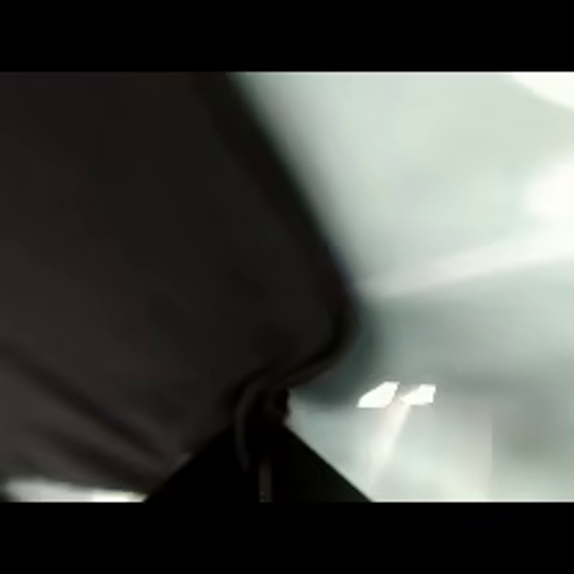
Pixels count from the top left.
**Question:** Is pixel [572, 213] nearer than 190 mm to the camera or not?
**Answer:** Yes.

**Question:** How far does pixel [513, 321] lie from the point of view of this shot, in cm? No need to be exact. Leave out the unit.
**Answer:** 13

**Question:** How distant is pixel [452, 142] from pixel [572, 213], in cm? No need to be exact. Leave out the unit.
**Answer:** 3

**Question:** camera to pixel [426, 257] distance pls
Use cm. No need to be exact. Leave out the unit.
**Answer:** 14

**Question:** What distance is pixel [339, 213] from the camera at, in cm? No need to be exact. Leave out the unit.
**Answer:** 15

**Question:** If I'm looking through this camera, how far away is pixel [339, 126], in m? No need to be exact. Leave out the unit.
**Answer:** 0.13

